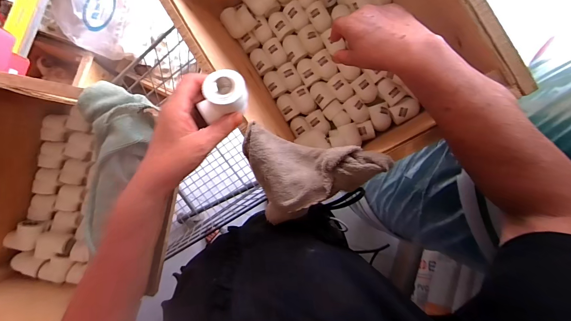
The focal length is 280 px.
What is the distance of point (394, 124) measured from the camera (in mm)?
546

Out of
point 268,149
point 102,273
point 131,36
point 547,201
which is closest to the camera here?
point 547,201

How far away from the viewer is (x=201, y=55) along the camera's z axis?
0.375m

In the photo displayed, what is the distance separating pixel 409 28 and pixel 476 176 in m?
0.175

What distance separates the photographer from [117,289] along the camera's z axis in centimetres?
28.7

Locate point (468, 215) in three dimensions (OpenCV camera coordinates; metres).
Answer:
(0.312, 0.094, 0.478)

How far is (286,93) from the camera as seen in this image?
0.581 metres

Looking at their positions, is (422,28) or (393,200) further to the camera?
(393,200)

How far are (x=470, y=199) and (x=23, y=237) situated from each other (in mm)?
848

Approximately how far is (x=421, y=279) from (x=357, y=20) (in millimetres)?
1413

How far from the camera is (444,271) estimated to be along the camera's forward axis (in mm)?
1241

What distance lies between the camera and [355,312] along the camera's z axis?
26.8 cm

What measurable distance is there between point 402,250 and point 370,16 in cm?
156.1

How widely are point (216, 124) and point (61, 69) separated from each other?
1.321 m

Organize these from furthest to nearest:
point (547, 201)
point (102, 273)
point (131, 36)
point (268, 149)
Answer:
point (131, 36)
point (268, 149)
point (102, 273)
point (547, 201)

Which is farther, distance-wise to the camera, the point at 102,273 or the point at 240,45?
the point at 240,45

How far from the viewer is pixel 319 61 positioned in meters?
0.544

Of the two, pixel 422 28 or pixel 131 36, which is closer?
pixel 422 28

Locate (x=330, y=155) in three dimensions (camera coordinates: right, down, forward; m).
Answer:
(0.056, -0.006, 0.349)

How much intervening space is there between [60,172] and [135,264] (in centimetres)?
45.6

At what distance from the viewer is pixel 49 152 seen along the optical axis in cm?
59.9

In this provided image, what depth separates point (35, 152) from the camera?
581mm

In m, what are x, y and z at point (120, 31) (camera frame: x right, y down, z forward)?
(-0.597, -0.467, 1.016)
